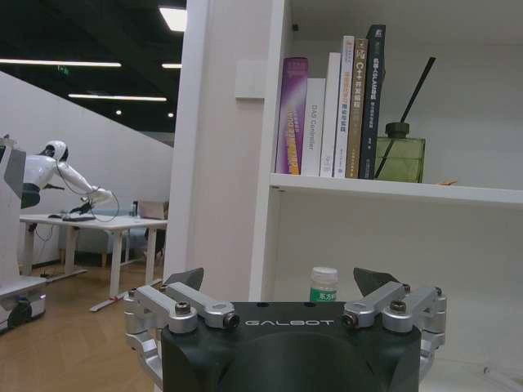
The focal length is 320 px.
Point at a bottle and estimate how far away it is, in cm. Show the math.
Location: (324, 277)
Edge pixels: (311, 283), (336, 285)
Span in the image = sqrt((336 - 311)^2 + (285 - 283)^2) = 25 px
True span ≈ 3.8 cm
Distance from the camera = focal length * true span / span in the image = 320 * 3.8 / 25 = 48.6 cm
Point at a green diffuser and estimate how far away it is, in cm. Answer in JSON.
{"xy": [400, 154], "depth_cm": 56.7}
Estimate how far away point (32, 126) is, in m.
3.506
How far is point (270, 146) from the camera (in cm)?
48.2
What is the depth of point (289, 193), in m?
0.712
